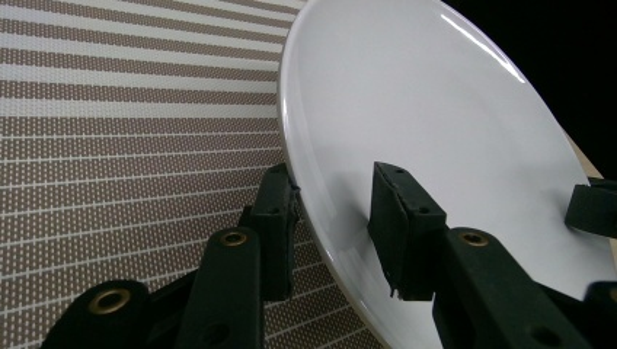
When you look at this photo, can you tell me which of the two, the surface at <312, 37> or the mat located at <109, 146>, is positioned farther away from the camera that took it? Answer: The mat located at <109, 146>.
When you look at this photo, can you tell me which of the two, the surface at <283, 282> or the surface at <572, 247>, is positioned farther away from the camera that took it? Answer: The surface at <572, 247>.
When you look at this photo, can you tell me which of the two, the surface at <495, 101> or the surface at <2, 131>, is positioned farther away from the camera that took it? Answer: The surface at <495, 101>.
Depth estimate for the surface at <48, 37>, please. Answer: Around 17.6 centimetres.
